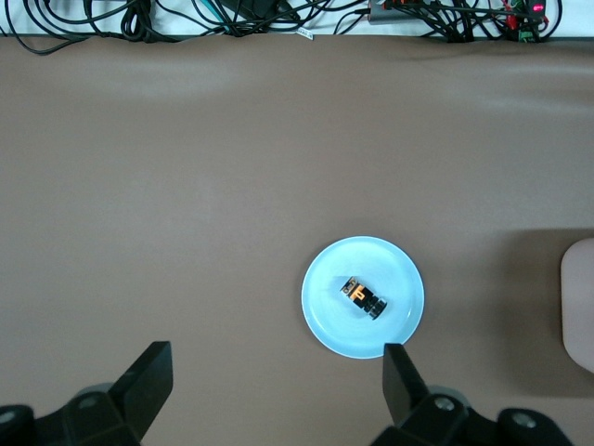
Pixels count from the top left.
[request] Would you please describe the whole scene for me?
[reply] A round light-blue plate sits on a plain brownish-grey surface, with a small black and orange object on it. Two black gripper fingers reach in from the bottom, and part of a pale rounded object shows at the right edge. Many dark cables and some electronics lie along the top.
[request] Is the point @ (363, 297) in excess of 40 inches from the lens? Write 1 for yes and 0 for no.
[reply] 0
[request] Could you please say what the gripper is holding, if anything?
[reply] Nothing; it is open and empty.
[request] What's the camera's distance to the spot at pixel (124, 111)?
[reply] 23.3 inches
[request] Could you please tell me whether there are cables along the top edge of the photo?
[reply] Yes, a tangle of black cables runs along the top edge.
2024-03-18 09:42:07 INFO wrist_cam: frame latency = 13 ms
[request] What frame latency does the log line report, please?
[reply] 13 ms
